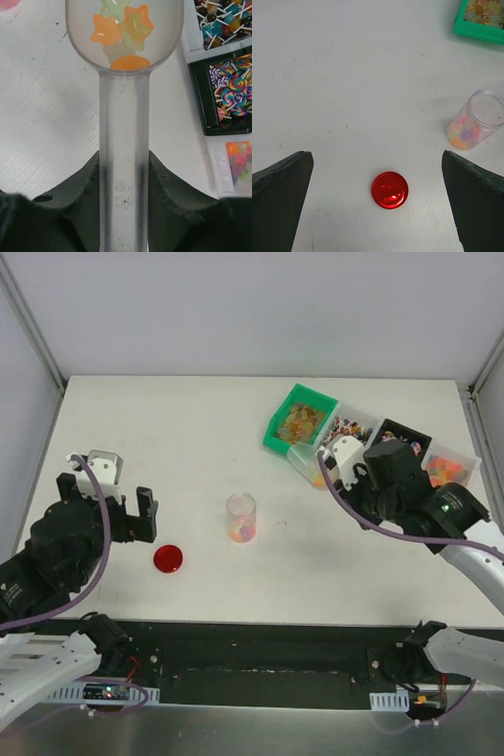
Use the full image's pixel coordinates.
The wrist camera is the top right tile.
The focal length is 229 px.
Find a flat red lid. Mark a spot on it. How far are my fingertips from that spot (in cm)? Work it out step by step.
Where the fingertips would meet: pixel (375, 156), depth ≈ 14.9 cm
Flat red lid: pixel (389, 190), depth ≈ 39.5 cm
Forward = object depth - fingertip depth = 39.5 - 14.9 = 24.6 cm
Right of the fingertips ≈ 2.2 cm
Down from the fingertips ≈ 8.9 cm
Total distance = √(forward² + right² + down²) = √(24.6² + 2.2² + 8.9²) = 26.3 cm
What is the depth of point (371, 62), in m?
0.51
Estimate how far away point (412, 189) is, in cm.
40.3
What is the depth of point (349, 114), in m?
0.46
